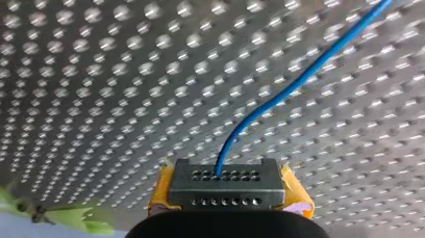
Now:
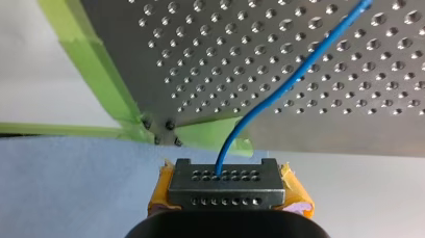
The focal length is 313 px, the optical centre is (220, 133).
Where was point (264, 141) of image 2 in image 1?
[116, 225]
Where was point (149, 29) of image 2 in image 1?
out of view
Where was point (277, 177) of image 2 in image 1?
on the gripper
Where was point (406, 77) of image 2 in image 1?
hidden
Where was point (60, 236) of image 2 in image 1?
out of view
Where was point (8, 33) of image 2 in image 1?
out of view
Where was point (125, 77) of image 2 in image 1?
out of view
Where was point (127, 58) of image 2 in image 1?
out of view
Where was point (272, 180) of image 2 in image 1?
on the gripper
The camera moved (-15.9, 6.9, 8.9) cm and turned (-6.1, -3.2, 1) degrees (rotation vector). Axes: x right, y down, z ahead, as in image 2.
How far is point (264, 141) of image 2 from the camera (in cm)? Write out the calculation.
Match in image 1: (116, 225)
Lens distortion: small
Corrected for the turn = (116, 225) rotated by (6.1, 3.2, -1) degrees = (139, 190)
Parallax in x = 139 - 264 = -125 px
Pixels from centre = 139 - 220 = -81 px
Depth = (focal length * move right - pixels from centre * move ahead) / parallax = (313 * (-15.9) - (-81) * 8.9) / (-125) = (-4976.7 - (-720.9)) / (-125) = -4255.8 / (-125) = 34.0 cm
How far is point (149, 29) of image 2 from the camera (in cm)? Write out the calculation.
Match in image 1: out of view, so can't triangulate
Depth ~ 25.3 cm
